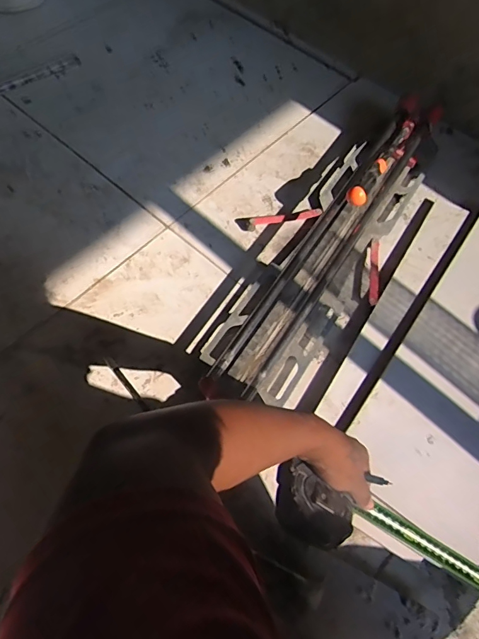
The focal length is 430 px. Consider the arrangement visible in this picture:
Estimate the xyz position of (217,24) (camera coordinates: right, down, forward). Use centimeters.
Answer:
(-5.8, -78.6, 115.0)

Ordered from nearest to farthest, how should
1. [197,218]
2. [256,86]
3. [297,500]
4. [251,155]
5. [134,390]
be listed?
[297,500] → [134,390] → [197,218] → [251,155] → [256,86]

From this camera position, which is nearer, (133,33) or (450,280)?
(450,280)

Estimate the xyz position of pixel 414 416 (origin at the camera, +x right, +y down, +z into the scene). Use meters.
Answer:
(0.258, 0.142, 0.635)

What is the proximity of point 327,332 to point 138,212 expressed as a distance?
42.8 centimetres

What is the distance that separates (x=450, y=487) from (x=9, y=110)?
3.614 ft

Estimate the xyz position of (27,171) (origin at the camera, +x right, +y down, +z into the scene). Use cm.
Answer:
(-42.5, -29.8, 86.4)

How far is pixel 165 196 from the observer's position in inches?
33.83

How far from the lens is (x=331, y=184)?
889 mm

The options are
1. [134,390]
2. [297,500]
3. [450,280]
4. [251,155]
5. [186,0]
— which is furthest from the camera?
[186,0]

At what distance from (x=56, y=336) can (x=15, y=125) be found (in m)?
0.526

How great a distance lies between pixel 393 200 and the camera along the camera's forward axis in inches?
34.87

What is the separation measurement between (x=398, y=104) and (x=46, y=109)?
2.487ft

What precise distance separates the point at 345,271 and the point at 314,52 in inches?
26.95

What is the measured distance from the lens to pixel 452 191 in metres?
0.967

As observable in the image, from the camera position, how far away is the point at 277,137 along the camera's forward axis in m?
0.960

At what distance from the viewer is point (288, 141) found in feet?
3.124

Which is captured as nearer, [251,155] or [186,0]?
[251,155]

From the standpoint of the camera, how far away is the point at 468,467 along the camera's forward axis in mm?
610

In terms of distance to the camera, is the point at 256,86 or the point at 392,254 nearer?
the point at 392,254

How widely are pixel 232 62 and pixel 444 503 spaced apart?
3.481 ft

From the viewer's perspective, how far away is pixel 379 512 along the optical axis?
0.495 meters

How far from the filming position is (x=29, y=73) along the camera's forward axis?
3.285 ft
